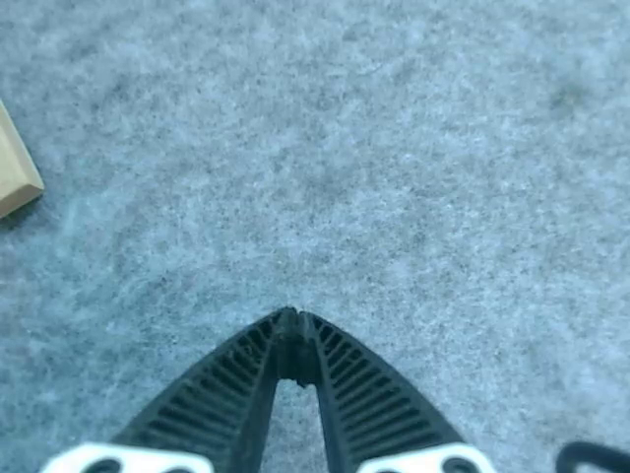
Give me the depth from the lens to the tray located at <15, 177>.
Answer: 0.135 m
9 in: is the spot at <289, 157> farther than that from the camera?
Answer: no
